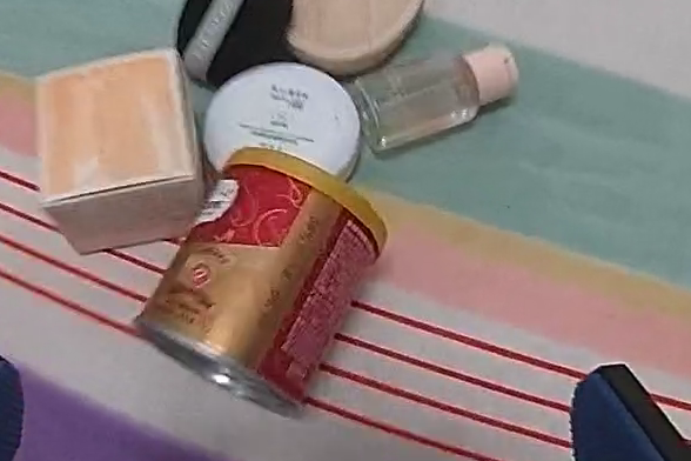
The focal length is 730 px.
If you rotated the image a half turn, which side of the small bottle near (x=420, y=99) would the white round lid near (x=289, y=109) be on, left or right?
right
Counting items across the picture from one side, which side, left or right, should you count from for the small bottle near (x=420, y=99) to be counted before the white round lid?
right
